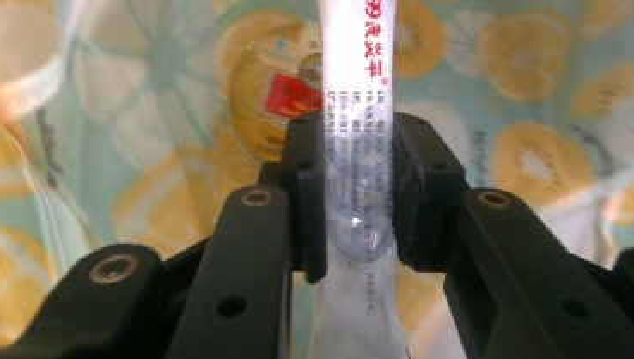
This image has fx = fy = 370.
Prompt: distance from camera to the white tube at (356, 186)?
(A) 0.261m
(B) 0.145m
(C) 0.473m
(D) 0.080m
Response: D

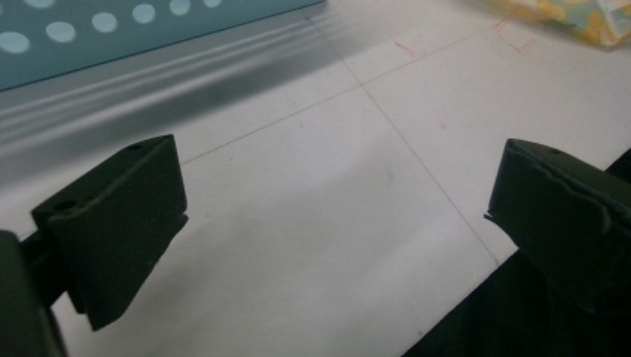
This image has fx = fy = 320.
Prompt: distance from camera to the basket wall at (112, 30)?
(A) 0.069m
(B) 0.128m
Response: B

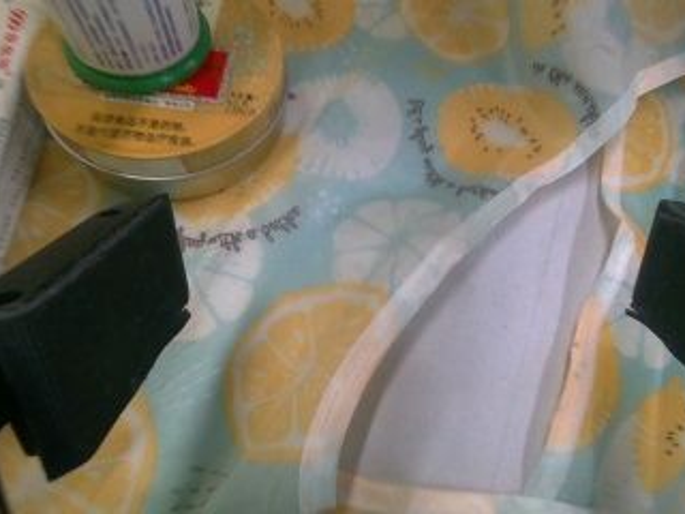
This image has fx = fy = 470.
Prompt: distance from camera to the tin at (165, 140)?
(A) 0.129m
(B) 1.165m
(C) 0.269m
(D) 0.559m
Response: A

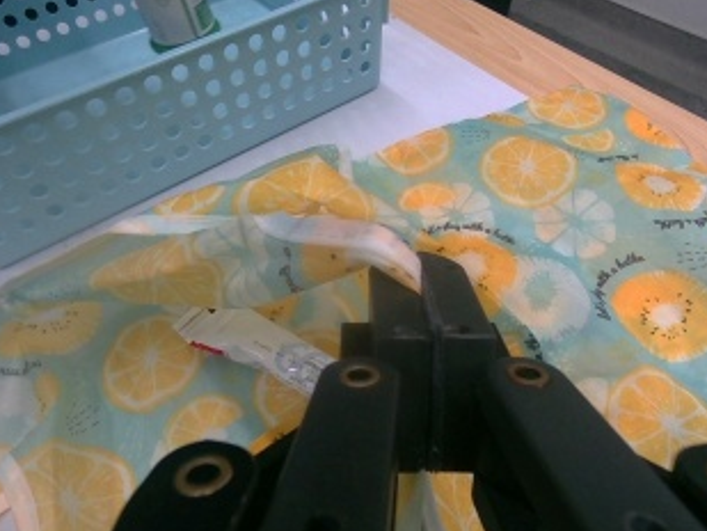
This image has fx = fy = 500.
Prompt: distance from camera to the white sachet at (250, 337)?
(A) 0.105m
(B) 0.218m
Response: B

